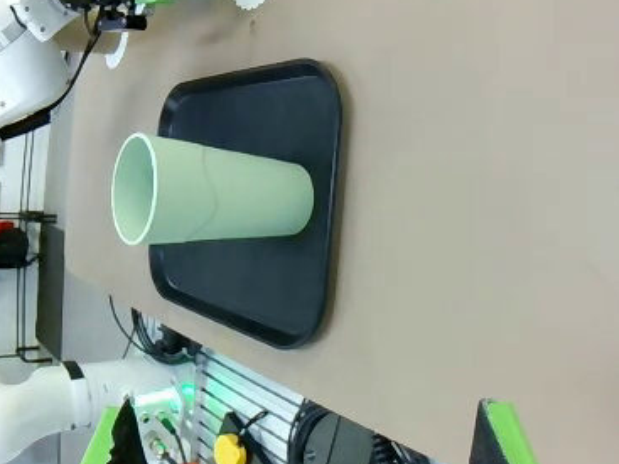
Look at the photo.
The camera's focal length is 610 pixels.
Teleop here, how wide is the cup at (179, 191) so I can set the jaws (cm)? 7.1 cm.
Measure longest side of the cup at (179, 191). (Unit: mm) 173 mm.
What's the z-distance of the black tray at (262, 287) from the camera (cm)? 59.9 cm.
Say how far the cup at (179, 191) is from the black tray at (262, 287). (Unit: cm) 18.4 cm.
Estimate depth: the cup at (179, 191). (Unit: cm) 44.2 cm.
